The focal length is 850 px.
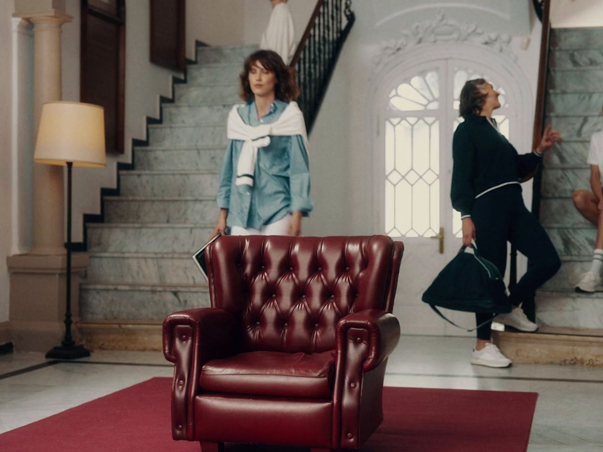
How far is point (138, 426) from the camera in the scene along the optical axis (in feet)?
11.5

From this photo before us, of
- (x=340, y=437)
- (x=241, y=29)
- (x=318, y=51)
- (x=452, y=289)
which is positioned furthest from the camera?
(x=241, y=29)

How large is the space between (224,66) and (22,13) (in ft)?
8.44

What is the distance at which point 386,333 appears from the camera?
9.60 feet

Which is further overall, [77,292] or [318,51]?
[318,51]

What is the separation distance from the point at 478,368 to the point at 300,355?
7.18 feet

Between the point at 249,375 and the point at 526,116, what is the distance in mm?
4865

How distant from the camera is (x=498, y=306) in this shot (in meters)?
4.77

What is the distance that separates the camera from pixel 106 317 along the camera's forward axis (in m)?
5.84

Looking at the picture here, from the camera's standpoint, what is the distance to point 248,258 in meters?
3.41

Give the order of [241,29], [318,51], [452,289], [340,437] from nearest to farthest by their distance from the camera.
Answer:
[340,437], [452,289], [318,51], [241,29]

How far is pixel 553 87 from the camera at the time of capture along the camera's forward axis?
22.4ft

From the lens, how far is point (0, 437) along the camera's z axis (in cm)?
333

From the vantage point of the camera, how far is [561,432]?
11.3ft

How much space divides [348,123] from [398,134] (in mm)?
452

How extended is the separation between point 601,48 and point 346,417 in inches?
205

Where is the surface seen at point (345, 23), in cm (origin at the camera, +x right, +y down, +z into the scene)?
(40, -182, 761)

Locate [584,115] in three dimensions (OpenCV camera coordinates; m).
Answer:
(2.17, -0.85, 6.50)

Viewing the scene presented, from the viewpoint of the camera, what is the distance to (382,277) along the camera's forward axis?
10.6 feet

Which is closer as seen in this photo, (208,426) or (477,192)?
(208,426)

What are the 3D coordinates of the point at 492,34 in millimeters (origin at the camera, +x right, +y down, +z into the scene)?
(1616, -1625, 7174)

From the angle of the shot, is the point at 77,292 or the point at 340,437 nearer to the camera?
the point at 340,437

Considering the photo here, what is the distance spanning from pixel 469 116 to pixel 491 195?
49 cm
